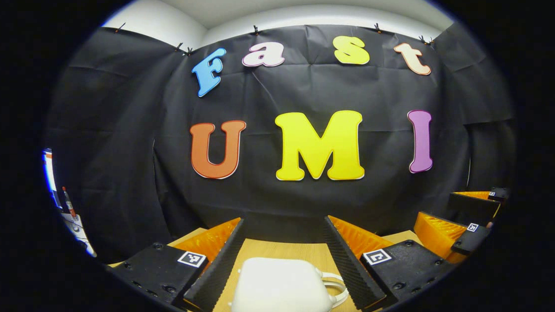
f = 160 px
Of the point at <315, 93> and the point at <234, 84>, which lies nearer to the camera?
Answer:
The point at <315, 93>.
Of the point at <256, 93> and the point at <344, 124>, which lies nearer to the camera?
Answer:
The point at <344, 124>.
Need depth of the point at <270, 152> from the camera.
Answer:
Approx. 61.8 centimetres.
